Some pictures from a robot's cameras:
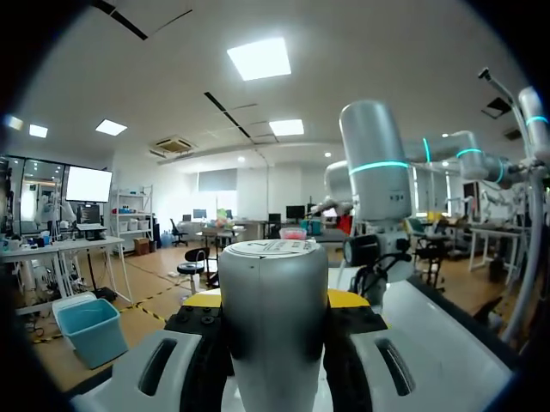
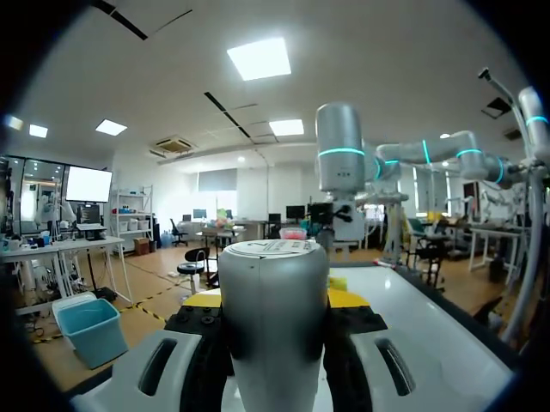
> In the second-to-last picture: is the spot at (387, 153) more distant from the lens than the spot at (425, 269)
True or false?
false
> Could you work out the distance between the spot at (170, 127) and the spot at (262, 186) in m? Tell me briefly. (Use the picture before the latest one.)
Straight line: 3.08m.
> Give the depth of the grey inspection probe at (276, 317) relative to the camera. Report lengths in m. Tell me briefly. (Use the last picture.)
It's 0.07m away.
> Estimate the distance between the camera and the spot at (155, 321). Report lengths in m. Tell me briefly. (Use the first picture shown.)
Close to 1.17m.
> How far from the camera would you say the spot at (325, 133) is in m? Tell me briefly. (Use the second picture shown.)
Roughly 0.32m from the viewpoint.
